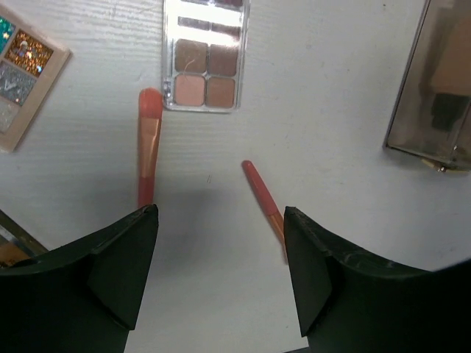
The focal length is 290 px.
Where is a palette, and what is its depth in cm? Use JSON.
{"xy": [204, 38], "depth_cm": 18.3}
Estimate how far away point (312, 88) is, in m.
0.22
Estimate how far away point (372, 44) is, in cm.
22.6
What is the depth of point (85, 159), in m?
0.19
